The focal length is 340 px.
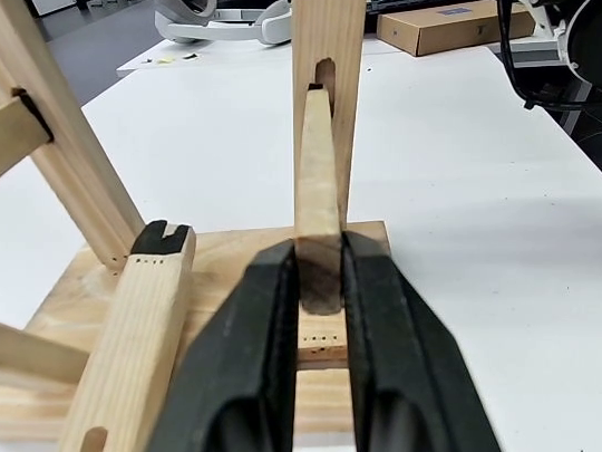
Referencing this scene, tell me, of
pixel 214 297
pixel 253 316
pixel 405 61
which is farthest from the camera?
pixel 405 61

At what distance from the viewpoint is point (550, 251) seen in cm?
25.8

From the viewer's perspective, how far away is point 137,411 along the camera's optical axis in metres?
0.143

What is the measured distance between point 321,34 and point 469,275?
0.197m

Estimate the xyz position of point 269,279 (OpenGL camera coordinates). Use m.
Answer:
(-0.007, -0.012, -0.074)

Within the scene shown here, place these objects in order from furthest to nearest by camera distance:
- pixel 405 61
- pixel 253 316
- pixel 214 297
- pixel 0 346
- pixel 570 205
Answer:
pixel 405 61
pixel 570 205
pixel 214 297
pixel 0 346
pixel 253 316

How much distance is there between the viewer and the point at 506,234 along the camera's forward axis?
275 mm

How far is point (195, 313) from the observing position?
20.7 cm

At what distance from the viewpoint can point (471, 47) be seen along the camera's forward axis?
2.068 ft

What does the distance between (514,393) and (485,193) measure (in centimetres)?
19.1

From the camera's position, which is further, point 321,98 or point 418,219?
point 418,219

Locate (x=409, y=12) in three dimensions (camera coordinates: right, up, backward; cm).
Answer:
(21.3, 41.9, -67.3)

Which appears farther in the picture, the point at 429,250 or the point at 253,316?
the point at 429,250

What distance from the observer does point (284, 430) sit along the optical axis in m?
0.063

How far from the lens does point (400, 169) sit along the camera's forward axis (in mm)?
360

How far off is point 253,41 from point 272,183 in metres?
0.616

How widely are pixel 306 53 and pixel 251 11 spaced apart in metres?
0.843

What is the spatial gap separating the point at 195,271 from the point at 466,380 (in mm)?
206

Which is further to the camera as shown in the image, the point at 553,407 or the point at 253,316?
the point at 553,407

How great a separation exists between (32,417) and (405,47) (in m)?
0.724

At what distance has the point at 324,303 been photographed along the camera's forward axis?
0.093m

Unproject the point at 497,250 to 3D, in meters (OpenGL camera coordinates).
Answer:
(0.154, -0.019, -0.263)

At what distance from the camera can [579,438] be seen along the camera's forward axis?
0.163 metres
